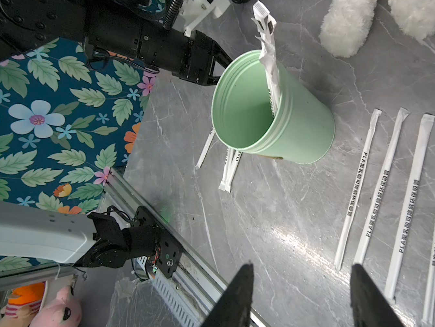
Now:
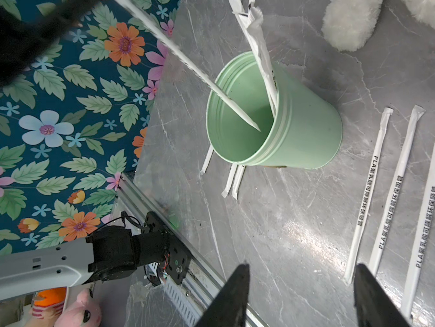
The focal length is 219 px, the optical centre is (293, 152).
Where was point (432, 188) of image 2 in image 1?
[415, 181]
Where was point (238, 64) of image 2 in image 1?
[244, 61]
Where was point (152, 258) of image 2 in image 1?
[142, 251]
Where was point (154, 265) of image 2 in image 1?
[143, 260]
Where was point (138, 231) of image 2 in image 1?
[128, 225]
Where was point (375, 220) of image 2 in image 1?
[363, 211]
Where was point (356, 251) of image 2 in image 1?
[345, 239]
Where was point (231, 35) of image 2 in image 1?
[231, 37]
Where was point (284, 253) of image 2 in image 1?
[277, 244]
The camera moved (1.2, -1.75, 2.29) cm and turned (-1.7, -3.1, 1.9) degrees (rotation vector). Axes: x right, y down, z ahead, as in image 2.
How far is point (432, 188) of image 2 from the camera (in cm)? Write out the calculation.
Same point in image 1: (415, 181)
Lens distortion: small
Corrected for the turn = (415, 181) rotated by (1.7, 3.1, -1.9) degrees = (431, 171)
Shift in y = 171 - 188 = -17 px
Pixels from centre = 171 - 152 = 19 px
Depth = (focal length * move down - pixels from centre * move ahead) / shift = (219 * (-1.75) - 19 * 2.29) / (-17) = (-383.25 - 43.51) / (-17) = -426.76 / (-17) = 25.1 cm
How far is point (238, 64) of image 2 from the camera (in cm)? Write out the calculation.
Same point in image 1: (244, 61)
Lens distortion: small, but non-square pixels can throw off triangulation
Depth by eye: about 23.6 cm
